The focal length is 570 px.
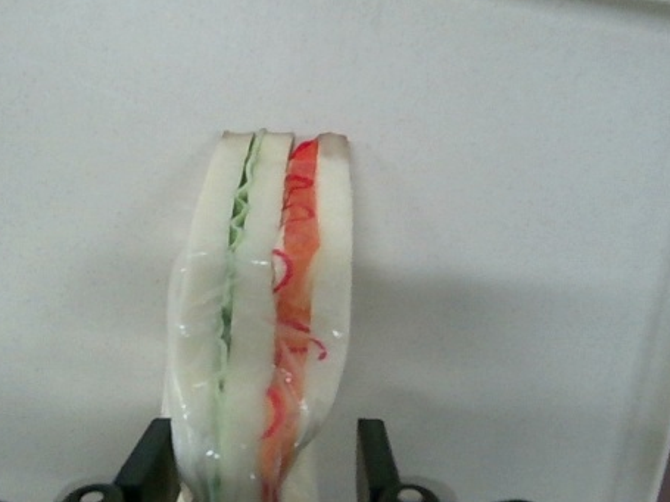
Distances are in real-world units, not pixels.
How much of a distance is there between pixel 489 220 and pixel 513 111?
41 millimetres

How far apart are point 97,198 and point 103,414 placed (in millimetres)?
84

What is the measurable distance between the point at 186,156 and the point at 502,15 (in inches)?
4.91

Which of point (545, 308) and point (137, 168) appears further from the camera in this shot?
point (545, 308)

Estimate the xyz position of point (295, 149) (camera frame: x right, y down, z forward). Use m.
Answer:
(-0.014, -0.036, 0.202)

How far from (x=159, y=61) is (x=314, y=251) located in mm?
95

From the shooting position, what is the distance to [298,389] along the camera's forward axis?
0.484 ft

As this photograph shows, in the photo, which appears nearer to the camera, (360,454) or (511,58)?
(360,454)

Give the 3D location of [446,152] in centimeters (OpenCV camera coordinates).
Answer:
(4.1, -3.6, 21.3)

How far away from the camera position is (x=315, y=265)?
0.16m

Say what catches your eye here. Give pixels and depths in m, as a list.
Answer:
- sandwich (265,345): 0.148 m
- tray (16,124): 0.199 m

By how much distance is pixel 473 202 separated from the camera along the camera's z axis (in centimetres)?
21.7

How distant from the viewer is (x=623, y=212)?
223mm

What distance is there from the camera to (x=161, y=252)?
21.0 centimetres

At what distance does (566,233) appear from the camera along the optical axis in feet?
0.73

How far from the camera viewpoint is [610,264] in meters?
0.23

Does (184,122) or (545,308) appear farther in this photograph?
(545,308)

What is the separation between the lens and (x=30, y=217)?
0.20 m
